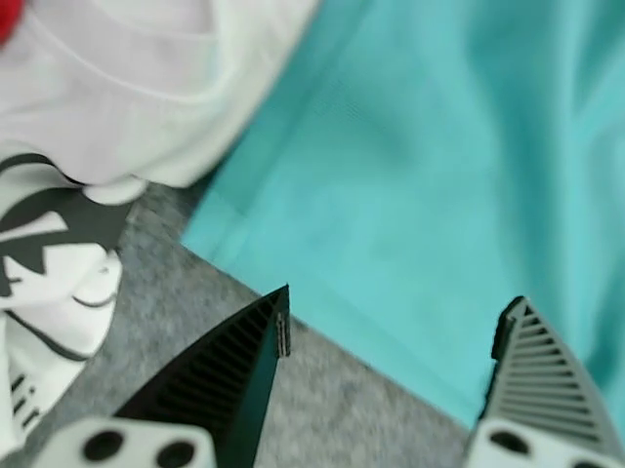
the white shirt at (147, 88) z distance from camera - 125 mm.
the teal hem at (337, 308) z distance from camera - 173 mm.
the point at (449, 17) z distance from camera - 155 mm.
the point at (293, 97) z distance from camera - 156 mm.
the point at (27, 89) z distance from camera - 125 mm.
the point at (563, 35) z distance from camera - 157 mm.
